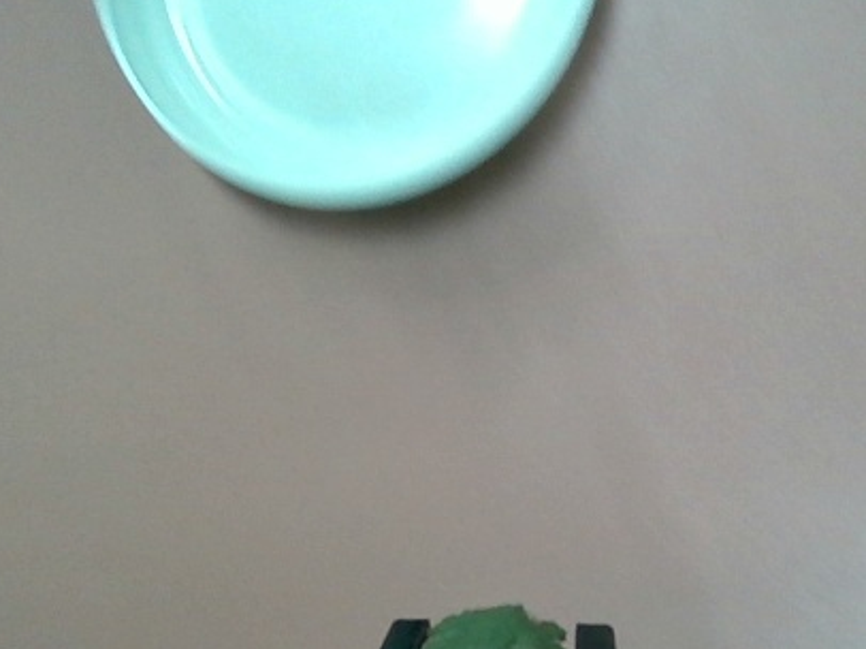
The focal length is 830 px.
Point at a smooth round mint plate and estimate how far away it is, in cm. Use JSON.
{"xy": [340, 33], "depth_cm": 32.1}
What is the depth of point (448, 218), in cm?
32.5
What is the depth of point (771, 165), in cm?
30.6
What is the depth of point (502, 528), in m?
0.333
